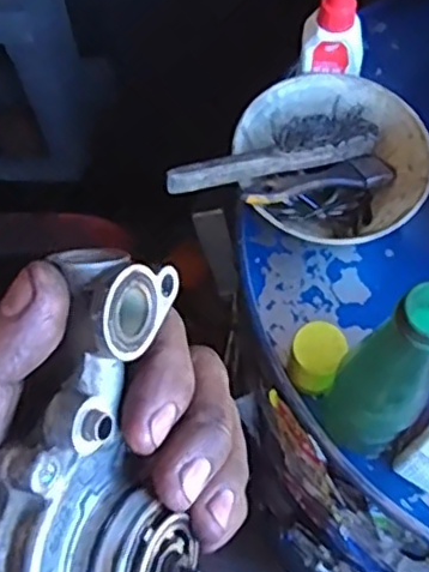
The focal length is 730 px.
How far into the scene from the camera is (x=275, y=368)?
21.57 inches

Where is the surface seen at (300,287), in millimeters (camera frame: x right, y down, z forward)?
(69, 0, 584)

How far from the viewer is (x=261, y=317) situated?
56.9 cm

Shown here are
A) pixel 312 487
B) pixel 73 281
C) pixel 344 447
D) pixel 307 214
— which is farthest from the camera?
pixel 312 487

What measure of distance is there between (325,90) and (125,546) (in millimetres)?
469

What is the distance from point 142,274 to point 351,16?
412 millimetres

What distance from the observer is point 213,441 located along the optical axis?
8.83 inches

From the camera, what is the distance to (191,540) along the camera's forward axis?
0.230 metres

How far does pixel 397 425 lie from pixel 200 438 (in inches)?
10.16

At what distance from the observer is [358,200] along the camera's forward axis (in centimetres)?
59.4

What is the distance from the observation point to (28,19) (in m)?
0.617

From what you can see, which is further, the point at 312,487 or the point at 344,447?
the point at 312,487

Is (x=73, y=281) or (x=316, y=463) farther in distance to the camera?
(x=316, y=463)

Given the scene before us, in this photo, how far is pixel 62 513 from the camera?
211mm

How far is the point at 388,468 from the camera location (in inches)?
20.86

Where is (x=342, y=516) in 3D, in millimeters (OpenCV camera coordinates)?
(107, 190, 630)

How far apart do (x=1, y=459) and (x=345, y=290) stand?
0.412 metres

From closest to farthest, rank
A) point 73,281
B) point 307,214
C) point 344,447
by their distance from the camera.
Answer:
point 73,281, point 344,447, point 307,214

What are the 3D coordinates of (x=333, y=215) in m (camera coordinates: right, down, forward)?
(0.098, -0.058, 0.589)

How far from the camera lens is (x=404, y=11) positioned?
0.683 metres

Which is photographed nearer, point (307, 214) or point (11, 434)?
point (11, 434)

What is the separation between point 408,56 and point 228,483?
1.909 ft

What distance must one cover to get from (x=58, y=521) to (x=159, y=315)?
6.3cm
